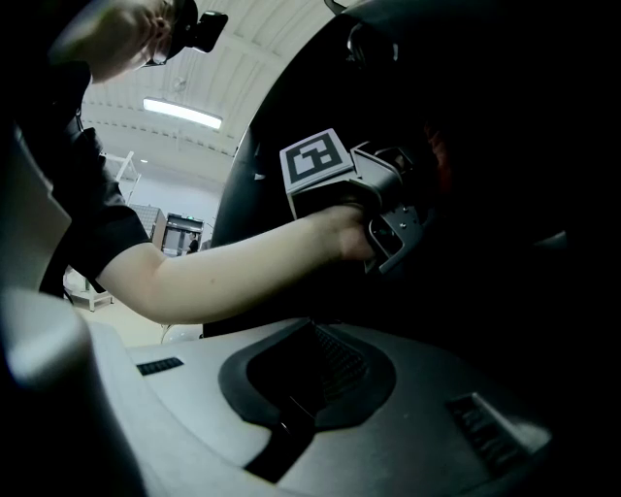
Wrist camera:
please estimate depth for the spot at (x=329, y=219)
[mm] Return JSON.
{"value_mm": 134}
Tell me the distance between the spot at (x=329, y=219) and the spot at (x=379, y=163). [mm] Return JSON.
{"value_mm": 66}
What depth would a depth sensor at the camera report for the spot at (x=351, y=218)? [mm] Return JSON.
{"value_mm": 132}
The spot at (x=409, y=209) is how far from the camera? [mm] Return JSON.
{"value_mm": 115}
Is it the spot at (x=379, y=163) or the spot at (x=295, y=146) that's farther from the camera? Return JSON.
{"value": "spot at (x=295, y=146)"}
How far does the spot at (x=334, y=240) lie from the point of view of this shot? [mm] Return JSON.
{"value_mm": 134}
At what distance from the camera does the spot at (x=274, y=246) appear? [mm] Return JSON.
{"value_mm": 129}
